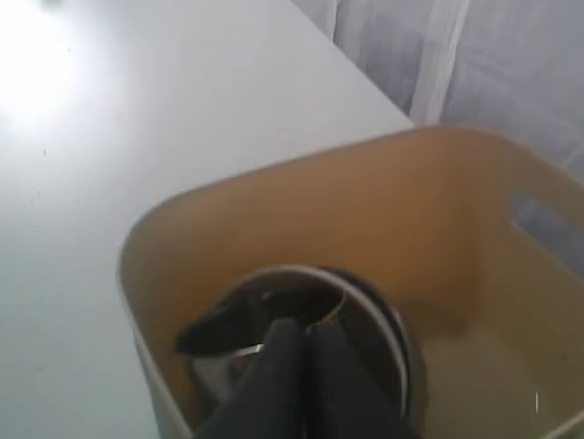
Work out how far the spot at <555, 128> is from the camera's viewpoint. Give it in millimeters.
about 576 millimeters
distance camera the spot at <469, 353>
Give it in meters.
about 0.413 meters
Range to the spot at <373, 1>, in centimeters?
about 82.0 centimeters
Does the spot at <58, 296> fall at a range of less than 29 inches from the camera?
yes
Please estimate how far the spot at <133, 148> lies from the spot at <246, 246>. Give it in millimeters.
about 262 millimeters
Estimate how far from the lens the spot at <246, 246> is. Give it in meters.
about 0.348 meters
